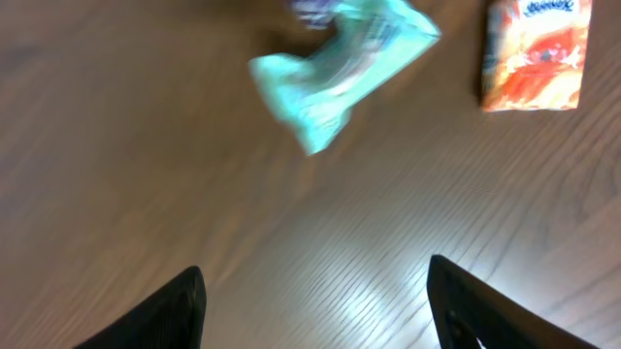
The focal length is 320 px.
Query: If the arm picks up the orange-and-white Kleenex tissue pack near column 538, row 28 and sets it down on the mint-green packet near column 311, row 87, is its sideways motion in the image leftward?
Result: Yes.
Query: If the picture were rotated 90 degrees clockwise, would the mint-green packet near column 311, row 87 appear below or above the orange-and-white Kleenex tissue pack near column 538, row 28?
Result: Above.
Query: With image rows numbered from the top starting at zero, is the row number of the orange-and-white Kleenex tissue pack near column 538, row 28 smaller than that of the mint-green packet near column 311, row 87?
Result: Yes.
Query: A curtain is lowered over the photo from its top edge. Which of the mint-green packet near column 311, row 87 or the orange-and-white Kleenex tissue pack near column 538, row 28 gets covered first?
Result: The orange-and-white Kleenex tissue pack.
